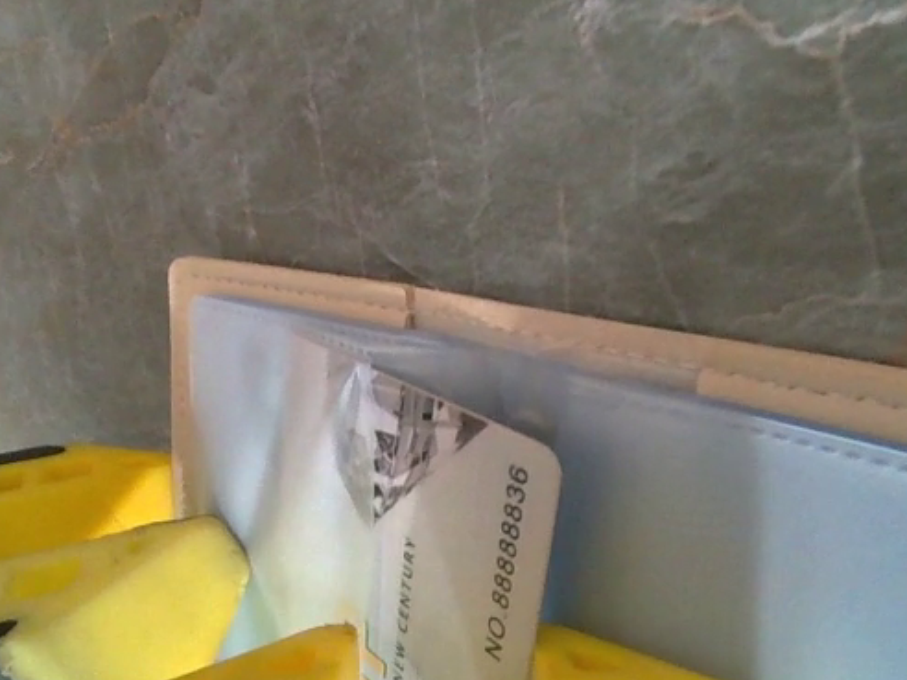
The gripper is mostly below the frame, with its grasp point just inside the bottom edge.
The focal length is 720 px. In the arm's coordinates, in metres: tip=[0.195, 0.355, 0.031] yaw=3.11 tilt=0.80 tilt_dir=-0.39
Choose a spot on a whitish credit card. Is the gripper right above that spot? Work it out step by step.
Whitish credit card: pixel (461, 542)
Going straight down, the gripper lands at: (443, 659)
Gap right in the image ≈ 0.004 m
Gap up in the image ≈ 0.018 m
Image right, in the arm's axes = (cos(yaw), sin(yaw)) = (cos(3.11), sin(3.11)) = (-1.000, 0.032)
Image up, in the arm's axes = (-sin(yaw), cos(yaw)) = (-0.032, -1.000)
Move = gap right × image right + gap up × image up = 0.004 × (-1.000, 0.032) + 0.018 × (-0.032, -1.000) = (-0.005, -0.018) m
New position = tip + move = (0.195, 0.355) + (-0.005, -0.018) = (0.190, 0.337) m
Distance to move = √((-0.005)² + (-0.018)²) = 0.019 m
Lined up (within 0.02 m)? 0.019 < 0.02, so yes
